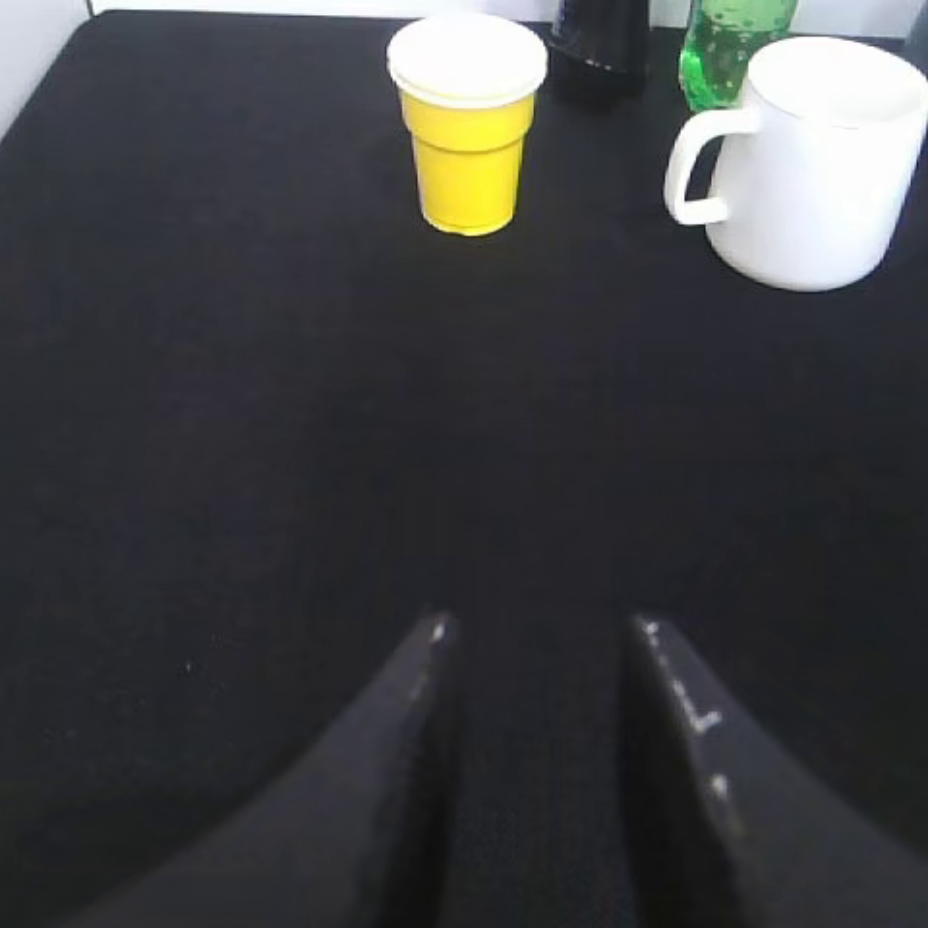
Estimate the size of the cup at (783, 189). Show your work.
True size ≈ 11.6 cm
Endpoints: (756, 276), (832, 38)
Size in pixels = √((832 − 756)² + (276 − 38)²) = 250 px
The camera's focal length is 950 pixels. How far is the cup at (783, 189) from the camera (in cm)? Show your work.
Depth = focal length × true size / size in pixels = 950 × 11.6 / 250 = 44.1 cm
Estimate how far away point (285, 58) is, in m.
0.584
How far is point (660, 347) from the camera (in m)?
0.421
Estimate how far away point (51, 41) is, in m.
0.575
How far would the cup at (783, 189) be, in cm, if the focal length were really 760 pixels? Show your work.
Depth = focal length × true size / size in pixels = 760 × 11.6 / 250 = 35.3 cm
